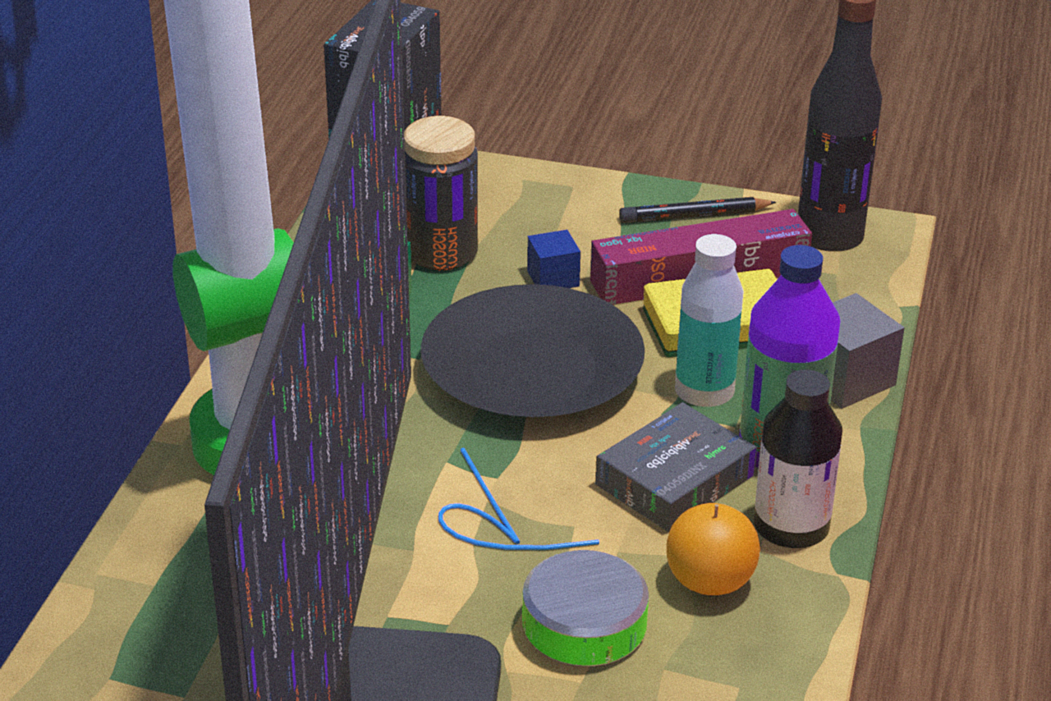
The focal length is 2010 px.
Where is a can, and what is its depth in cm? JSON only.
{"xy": [585, 607], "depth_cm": 134.1}
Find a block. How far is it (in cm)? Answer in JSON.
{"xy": [865, 351], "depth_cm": 155.4}
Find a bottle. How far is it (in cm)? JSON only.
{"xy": [787, 337], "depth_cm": 143.9}
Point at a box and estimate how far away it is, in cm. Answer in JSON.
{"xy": [675, 465], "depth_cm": 147.2}
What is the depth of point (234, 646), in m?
0.872
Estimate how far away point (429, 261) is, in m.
1.715
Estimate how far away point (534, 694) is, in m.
1.325
